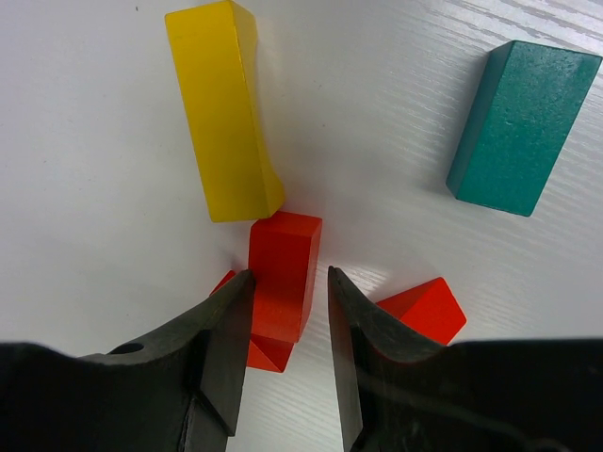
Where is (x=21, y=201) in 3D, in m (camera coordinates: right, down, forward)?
(-0.149, -0.014, 0.194)

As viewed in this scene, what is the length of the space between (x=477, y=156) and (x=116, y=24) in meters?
0.150

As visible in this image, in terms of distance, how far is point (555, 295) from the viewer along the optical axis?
15.4cm

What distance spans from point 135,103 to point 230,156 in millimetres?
62

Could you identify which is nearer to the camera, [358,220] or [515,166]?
[515,166]

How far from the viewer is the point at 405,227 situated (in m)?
0.157

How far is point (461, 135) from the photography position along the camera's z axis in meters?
0.140

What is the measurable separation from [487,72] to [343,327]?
10.0cm

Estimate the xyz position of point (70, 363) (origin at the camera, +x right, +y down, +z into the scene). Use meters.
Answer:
(-0.024, 0.014, 0.038)

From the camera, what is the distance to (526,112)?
0.112 m

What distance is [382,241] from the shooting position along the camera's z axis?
0.161 metres

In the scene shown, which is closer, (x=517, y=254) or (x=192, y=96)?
(x=192, y=96)

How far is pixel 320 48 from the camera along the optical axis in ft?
0.459

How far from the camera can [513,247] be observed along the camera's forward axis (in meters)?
0.151

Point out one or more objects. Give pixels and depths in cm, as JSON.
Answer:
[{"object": "yellow bar", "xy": [224, 107], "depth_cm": 13.0}, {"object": "teal block", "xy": [523, 127], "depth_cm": 11.3}, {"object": "red bar", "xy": [284, 268], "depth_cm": 14.5}, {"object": "red wedge", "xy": [262, 353], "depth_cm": 16.0}]

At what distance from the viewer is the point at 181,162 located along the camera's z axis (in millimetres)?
167

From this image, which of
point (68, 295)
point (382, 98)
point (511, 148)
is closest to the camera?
point (511, 148)

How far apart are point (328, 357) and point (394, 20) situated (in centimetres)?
15.2
